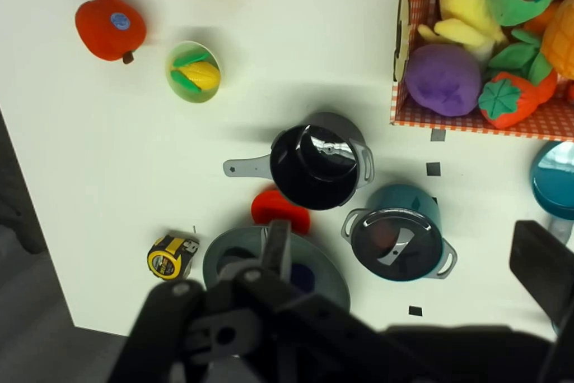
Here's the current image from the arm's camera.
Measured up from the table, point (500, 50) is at four centimetres.
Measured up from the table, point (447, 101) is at eleven centimetres.
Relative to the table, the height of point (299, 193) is seven centimetres.
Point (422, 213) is eight centimetres above the table.
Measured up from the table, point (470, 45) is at seven centimetres.
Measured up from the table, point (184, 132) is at zero centimetres.
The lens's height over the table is fifty-three centimetres.
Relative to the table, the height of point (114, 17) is five centimetres.
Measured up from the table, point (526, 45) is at six centimetres.
